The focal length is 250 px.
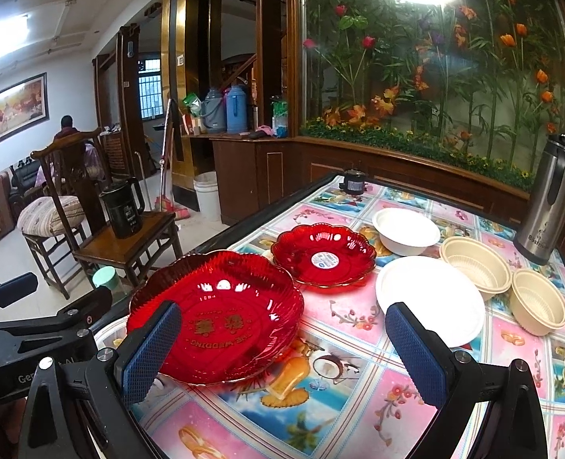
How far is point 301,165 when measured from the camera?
61.03 inches

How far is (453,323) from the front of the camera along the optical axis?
0.822 ft

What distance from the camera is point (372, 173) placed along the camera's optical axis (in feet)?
4.307

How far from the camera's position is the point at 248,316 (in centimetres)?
29.4

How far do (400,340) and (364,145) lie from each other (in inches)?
54.17

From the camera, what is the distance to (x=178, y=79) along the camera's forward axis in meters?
1.709

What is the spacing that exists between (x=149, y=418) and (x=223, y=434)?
77mm

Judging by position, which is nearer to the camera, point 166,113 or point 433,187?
point 433,187

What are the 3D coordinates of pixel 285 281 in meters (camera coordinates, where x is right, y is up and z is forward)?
(0.004, -0.066, 0.304)

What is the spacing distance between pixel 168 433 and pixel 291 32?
5.726ft

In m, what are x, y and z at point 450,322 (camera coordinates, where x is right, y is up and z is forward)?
(0.225, -0.123, 0.255)

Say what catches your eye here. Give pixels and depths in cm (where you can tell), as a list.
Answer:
- white bowl (406, 231): 43.9 cm
- white plate (432, 299): 29.4 cm
- large red plate (214, 311): 29.8 cm
- smaller red plate (324, 253): 40.6 cm
- steel thermos (546, 207)

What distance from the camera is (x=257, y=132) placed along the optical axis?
59.80 inches

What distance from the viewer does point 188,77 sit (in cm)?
169.2

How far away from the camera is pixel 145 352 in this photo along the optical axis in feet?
0.232

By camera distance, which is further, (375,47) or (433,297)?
(375,47)

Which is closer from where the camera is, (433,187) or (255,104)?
(433,187)

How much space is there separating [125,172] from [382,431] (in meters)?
4.258
